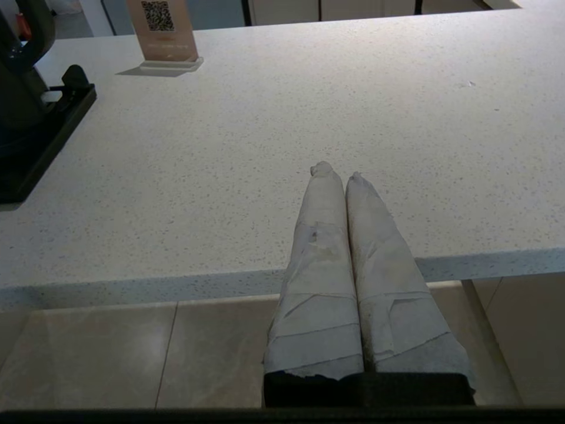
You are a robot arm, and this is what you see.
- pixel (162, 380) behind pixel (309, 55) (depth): 0.597 meters
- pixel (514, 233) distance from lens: 0.324 meters
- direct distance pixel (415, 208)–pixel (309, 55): 0.376 meters
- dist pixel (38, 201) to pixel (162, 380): 0.975 meters
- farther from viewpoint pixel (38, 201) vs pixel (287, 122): Pixel (287, 122)
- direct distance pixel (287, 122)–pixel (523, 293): 0.766 meters
